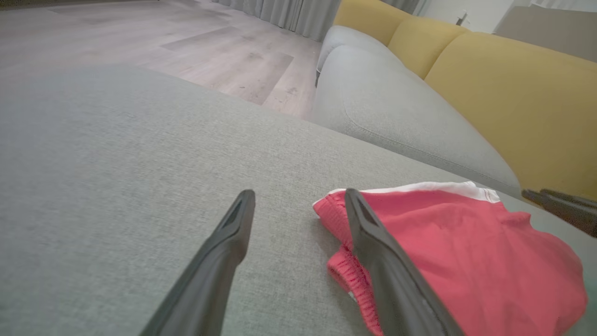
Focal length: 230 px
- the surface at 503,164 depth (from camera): 617 mm
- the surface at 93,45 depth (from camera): 1106 mm
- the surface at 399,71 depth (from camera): 1036 mm
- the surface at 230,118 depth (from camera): 289 mm
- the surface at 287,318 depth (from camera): 137 mm
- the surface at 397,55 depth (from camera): 1976 mm
